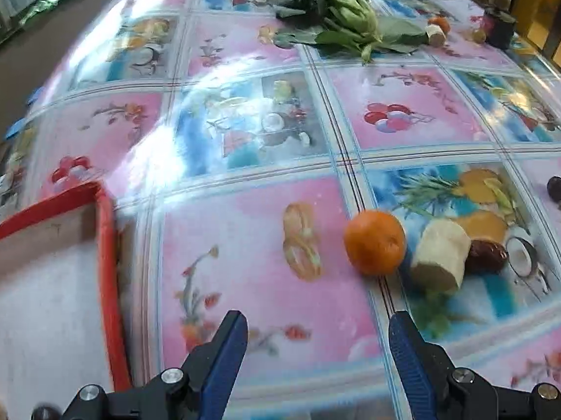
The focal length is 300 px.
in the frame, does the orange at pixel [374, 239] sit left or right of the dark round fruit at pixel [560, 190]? left
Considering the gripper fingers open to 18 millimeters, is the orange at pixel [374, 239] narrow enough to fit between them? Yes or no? no
